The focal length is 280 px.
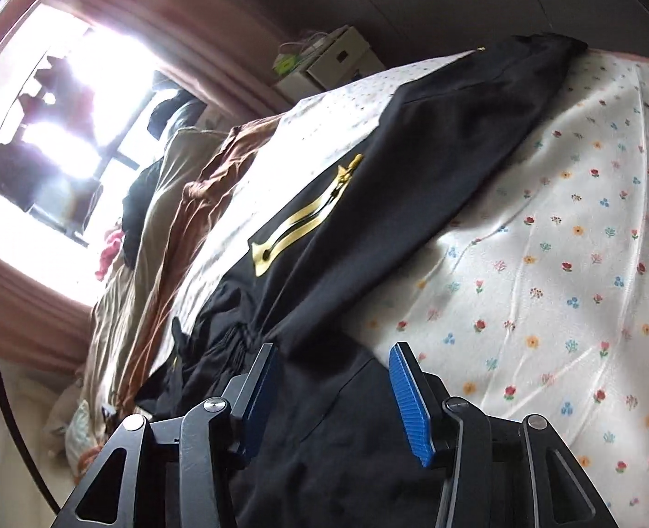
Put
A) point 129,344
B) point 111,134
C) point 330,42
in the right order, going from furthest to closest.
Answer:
point 111,134 > point 330,42 > point 129,344

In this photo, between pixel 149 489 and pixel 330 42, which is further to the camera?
pixel 330 42

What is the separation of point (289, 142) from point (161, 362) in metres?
0.554

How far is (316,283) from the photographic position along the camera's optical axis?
0.798 ft

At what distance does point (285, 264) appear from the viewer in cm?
30.2

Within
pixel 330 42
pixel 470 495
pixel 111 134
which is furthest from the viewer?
pixel 111 134

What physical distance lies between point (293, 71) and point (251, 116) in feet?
1.058

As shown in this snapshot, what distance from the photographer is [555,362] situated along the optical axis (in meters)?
0.099

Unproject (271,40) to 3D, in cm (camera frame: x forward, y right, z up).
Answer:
(115.0, -29.0, 118.9)

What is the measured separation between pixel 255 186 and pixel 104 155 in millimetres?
2044

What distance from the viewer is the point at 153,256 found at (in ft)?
2.512

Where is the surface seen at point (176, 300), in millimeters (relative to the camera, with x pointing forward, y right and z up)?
(591, -342, -81)

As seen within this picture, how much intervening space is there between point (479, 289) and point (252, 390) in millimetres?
135

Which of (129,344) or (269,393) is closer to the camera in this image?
(269,393)

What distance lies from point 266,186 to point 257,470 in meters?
0.426

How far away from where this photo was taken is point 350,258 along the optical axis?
227 mm

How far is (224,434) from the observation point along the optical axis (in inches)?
2.68

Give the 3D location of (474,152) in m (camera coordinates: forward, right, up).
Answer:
(0.183, 0.112, 0.086)

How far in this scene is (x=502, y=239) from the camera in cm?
15.0

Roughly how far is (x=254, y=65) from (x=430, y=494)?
1.561 meters

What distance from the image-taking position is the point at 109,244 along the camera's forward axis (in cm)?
130.3

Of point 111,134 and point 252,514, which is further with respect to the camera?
point 111,134

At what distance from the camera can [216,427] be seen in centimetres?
6.7
